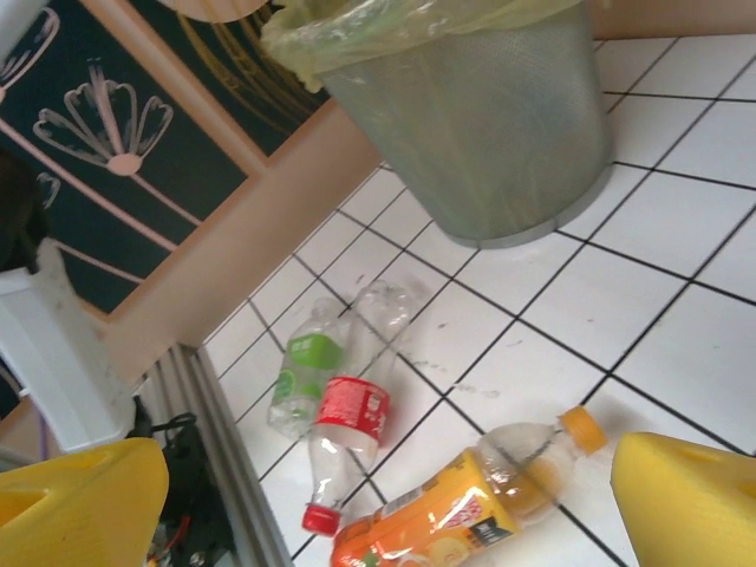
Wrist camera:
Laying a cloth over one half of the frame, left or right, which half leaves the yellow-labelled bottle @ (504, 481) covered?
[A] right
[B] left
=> [A]
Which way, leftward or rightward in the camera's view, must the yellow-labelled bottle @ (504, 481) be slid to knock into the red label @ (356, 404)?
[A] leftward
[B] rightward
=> [A]
